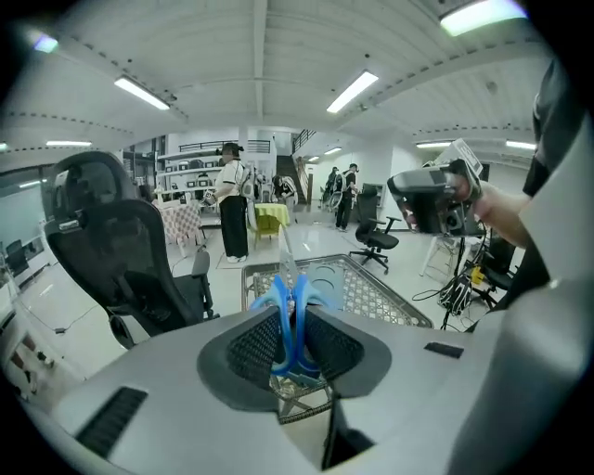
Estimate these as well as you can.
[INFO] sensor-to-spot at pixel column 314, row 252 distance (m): 2.32
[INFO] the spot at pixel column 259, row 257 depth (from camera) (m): 2.07
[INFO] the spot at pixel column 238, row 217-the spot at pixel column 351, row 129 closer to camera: spot at pixel column 238, row 217
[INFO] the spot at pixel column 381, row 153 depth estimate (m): 3.21
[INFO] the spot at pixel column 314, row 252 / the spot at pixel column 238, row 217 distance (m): 1.31
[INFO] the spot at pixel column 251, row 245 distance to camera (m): 2.44
